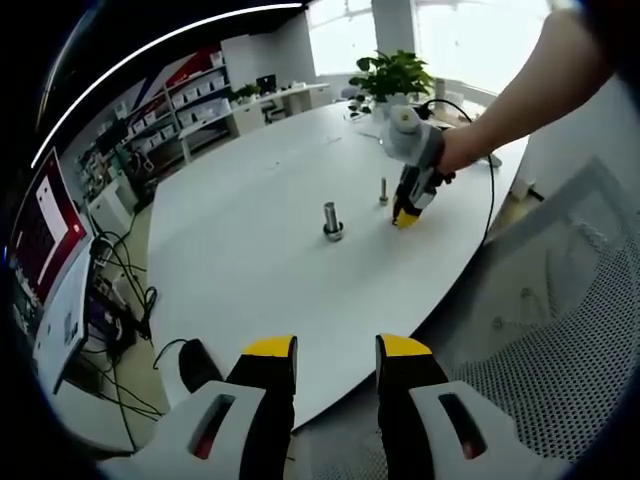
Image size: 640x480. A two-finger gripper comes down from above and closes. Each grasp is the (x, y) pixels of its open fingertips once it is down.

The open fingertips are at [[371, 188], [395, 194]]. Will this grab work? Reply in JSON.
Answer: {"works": true}

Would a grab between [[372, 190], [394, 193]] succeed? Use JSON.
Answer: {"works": true}

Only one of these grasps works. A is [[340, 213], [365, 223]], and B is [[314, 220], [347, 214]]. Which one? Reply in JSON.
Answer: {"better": "B", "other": "finger_hits_object"}

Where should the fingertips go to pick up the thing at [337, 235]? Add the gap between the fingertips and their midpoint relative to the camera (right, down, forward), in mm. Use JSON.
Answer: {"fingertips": [[314, 226], [349, 216]], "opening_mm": 60, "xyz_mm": [-2, -36, 349]}

